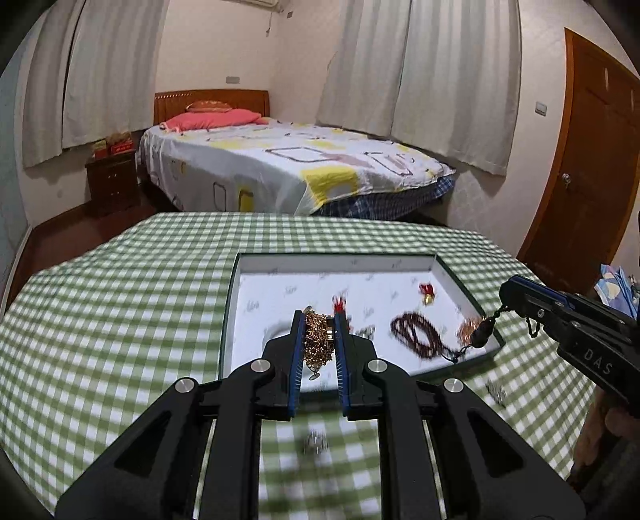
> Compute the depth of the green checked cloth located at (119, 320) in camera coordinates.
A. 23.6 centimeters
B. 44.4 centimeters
A. 23.6 centimeters
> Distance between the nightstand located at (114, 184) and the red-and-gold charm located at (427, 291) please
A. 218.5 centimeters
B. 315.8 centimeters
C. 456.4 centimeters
A. 218.5 centimeters
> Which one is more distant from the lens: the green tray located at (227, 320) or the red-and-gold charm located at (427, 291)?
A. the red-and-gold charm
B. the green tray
A. the red-and-gold charm
